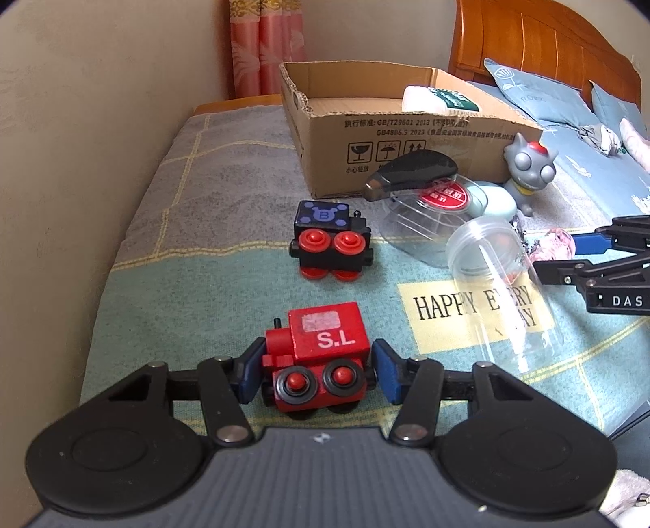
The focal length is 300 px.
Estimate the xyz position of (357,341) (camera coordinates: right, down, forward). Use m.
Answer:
(0.016, 0.031, 0.133)

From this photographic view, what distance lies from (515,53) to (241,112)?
1.439m

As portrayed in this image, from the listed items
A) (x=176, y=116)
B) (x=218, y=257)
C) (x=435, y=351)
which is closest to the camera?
(x=435, y=351)

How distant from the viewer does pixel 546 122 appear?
32.60 inches

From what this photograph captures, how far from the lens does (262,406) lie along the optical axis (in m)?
0.145

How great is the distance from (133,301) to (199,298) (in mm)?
55

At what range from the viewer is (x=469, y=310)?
18.6 centimetres

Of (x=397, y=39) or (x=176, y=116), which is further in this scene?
(x=397, y=39)

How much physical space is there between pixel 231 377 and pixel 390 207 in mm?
154

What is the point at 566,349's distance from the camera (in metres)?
0.161

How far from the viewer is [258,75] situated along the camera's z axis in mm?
634

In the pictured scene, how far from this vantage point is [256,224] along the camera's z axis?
0.765 ft

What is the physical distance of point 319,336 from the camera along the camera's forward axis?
13.5cm

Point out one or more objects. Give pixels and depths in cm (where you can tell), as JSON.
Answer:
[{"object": "red toy train", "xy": [321, 358], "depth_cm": 12.9}, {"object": "wooden headboard", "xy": [549, 41]}, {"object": "black toy train", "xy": [331, 244], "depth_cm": 18.7}]

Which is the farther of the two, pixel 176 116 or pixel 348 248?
pixel 176 116

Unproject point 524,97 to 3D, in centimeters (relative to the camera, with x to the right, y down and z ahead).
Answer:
(82.6, -71.0, 87.0)

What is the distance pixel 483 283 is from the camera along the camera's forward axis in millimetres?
198

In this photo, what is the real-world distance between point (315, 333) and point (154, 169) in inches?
11.83
